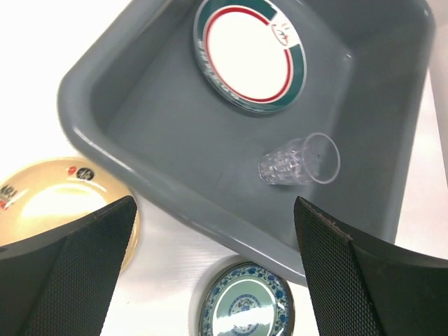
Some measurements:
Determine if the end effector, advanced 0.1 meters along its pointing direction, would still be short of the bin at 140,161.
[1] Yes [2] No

2

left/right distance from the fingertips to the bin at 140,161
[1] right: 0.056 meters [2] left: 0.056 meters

2

